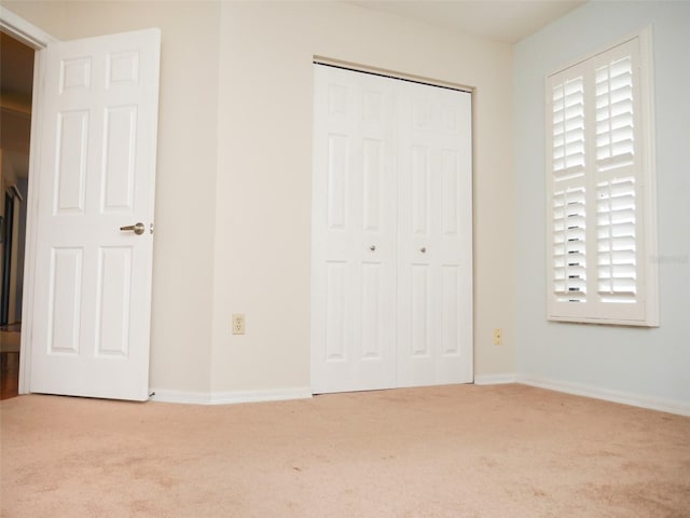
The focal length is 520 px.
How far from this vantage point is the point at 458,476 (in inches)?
67.7

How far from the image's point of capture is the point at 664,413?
276cm

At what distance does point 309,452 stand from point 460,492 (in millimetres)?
631

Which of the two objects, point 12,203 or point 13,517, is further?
point 12,203

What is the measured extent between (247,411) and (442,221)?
6.20 feet

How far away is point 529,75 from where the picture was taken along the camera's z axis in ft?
12.7

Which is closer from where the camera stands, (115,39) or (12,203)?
(115,39)

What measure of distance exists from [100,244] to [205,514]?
6.67ft

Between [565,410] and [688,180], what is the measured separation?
1.39 meters

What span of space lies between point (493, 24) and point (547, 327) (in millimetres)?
2166

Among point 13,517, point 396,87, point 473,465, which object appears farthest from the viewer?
point 396,87

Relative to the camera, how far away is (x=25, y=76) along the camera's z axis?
5109 millimetres

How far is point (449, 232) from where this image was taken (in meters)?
3.74

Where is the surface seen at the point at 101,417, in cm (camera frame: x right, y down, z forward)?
(-118, 76, 253)

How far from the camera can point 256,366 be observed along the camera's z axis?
3.04 meters

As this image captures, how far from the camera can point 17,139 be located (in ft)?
22.7

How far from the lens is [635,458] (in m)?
1.96

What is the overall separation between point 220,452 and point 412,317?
1.87 metres

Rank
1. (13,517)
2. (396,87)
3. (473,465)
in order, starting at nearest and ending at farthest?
(13,517), (473,465), (396,87)

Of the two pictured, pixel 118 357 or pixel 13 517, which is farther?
pixel 118 357

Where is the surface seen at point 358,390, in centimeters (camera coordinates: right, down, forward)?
(9, 84, 335)

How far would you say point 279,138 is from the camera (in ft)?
10.5

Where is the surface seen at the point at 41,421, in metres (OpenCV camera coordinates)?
(-1.40, 0.75, 2.43)
